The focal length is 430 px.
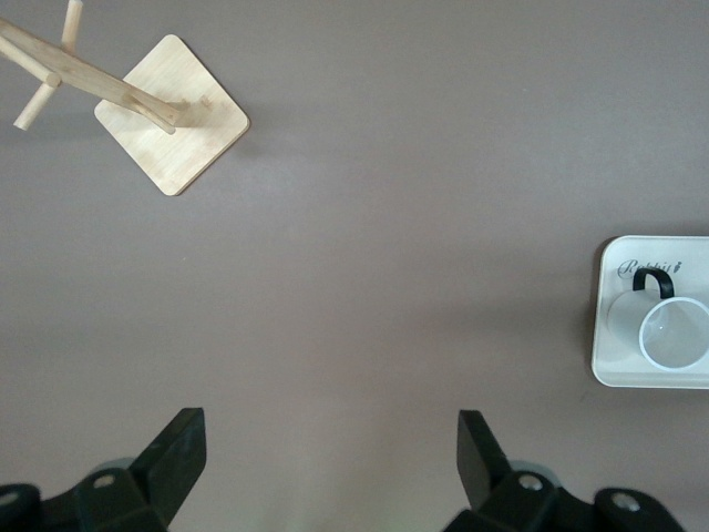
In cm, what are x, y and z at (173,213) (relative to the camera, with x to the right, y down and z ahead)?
(-26.8, -8.3, 62.2)

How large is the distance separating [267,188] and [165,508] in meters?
0.528

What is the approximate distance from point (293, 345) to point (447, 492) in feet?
1.099

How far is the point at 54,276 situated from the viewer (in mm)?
641

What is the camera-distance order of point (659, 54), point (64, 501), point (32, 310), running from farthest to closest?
1. point (32, 310)
2. point (659, 54)
3. point (64, 501)

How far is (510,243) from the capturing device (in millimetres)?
611

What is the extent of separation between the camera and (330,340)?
640 millimetres

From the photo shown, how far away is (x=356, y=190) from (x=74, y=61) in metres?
0.346

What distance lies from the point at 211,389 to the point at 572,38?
0.717 m

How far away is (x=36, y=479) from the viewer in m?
0.690

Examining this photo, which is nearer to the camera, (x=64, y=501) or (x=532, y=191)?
(x=64, y=501)

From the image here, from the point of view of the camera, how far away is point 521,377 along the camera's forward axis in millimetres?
638

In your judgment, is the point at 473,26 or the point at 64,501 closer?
the point at 64,501

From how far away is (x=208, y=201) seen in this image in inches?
24.30

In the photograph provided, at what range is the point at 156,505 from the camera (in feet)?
0.388

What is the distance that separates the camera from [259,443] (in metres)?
0.668

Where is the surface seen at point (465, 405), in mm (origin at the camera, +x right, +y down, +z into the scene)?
(163, 203, 647)
